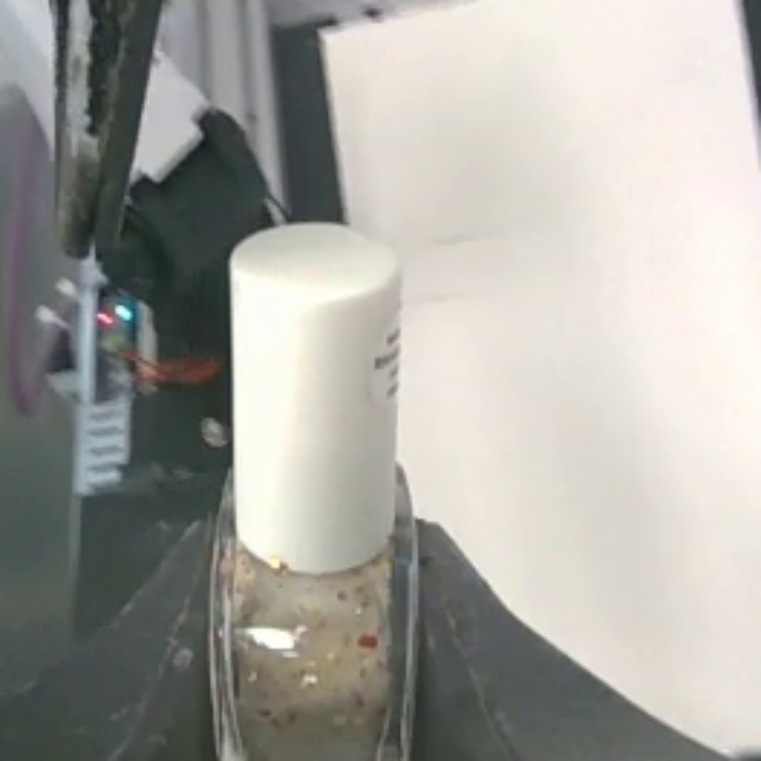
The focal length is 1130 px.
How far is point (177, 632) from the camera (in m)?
0.105
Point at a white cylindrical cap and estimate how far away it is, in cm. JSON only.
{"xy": [315, 289], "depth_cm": 9.6}
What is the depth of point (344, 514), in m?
0.107
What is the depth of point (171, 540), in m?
0.576
